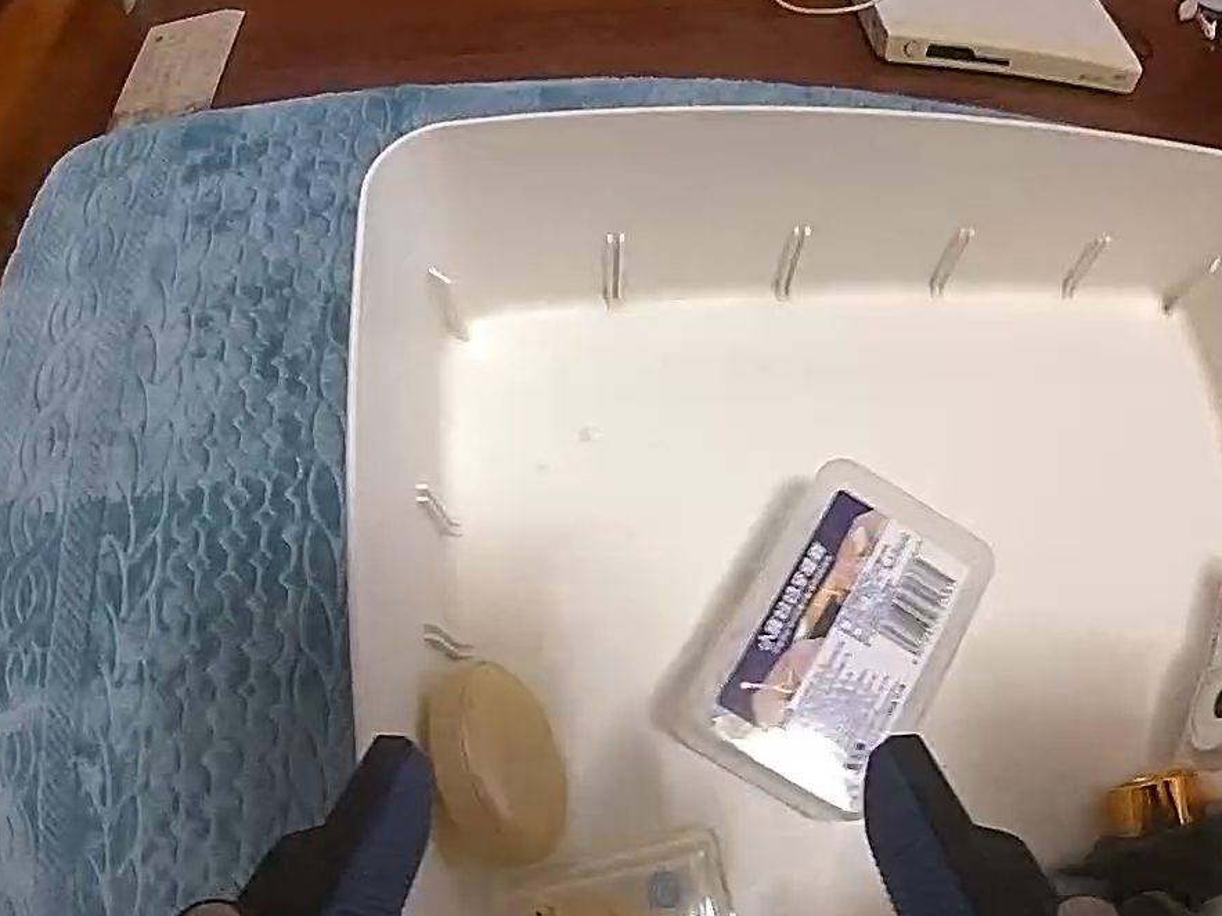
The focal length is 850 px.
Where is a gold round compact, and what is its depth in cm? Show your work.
Location: (486, 731)
Opposite edges: (476, 660), (513, 863)
Span in the image = sqrt((513 - 476)**2 + (863 - 660)**2) = 206 px
Physical span ~ 5.2 cm
Depth = focal length * physical span / span in the image = 850 * 5.2 / 206 = 21.5 cm
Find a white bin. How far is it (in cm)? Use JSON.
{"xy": [609, 349], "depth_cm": 27.6}
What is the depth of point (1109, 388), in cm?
28.4
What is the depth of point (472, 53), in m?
0.710
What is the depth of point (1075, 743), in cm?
24.4
